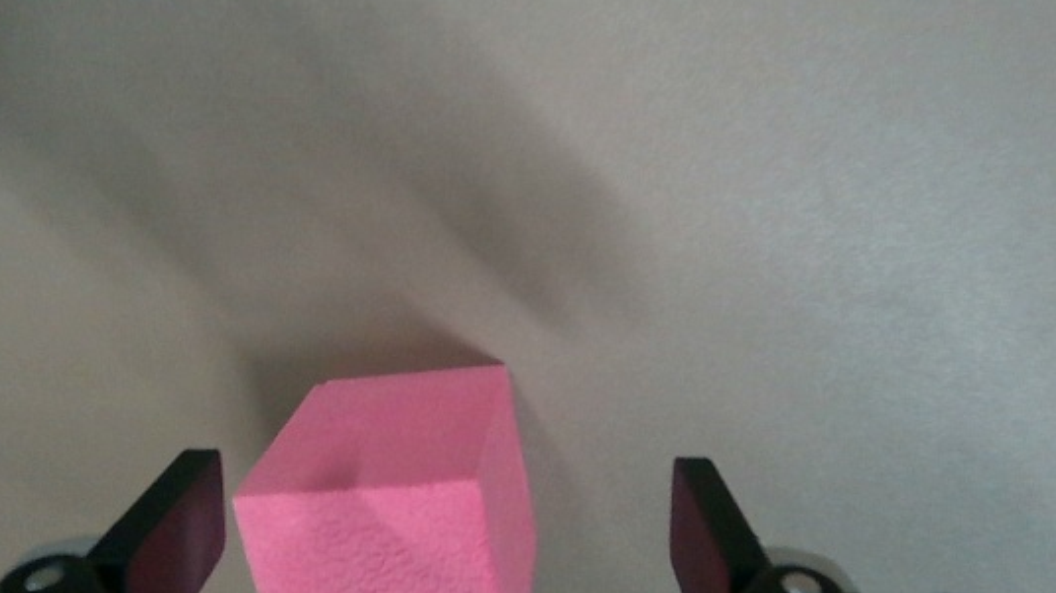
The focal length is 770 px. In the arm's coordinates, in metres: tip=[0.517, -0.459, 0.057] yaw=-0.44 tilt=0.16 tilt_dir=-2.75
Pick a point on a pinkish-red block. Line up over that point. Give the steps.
Pinkish-red block: pixel (393, 534)
Where the gripper would land: (455, 473)
Error right in the picture ≈ -0.014 m
Error up in the picture ≈ -0.013 m
Picture right, in the arm's axes = (cos(yaw), sin(yaw)) = (cos(-0.44), sin(-0.44)) = (0.905, -0.426)
Picture up, in the arm's axes = (-sin(yaw), cos(yaw)) = (0.426, 0.905)
Move = error right × picture right + error up × picture up = -0.014 × (0.905, -0.426) + (-0.013) × (0.426, 0.905) = (-0.018, -0.006) m
New position = tip + move = (0.517, -0.459) + (-0.018, -0.006) = (0.499, -0.465) m
Length of the move = √((-0.018)² + (-0.006)²) = 0.019 m
Lined up already (within 0.02 m)? 0.019 < 0.02, so yes
